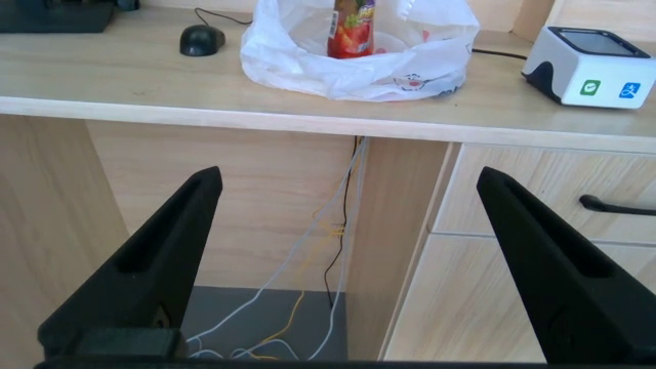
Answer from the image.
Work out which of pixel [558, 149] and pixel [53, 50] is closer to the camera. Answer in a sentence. It's pixel [558, 149].
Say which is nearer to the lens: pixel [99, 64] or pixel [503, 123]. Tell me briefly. Closer: pixel [503, 123]
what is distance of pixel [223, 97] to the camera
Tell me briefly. Close to 0.362 meters.
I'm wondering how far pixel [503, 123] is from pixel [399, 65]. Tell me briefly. Roughly 0.126 meters.
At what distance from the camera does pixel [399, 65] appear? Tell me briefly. Somewhere near 0.343 meters.
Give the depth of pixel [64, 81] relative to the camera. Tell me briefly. 0.381 meters or so.
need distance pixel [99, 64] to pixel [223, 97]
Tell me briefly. Roughly 0.203 meters.
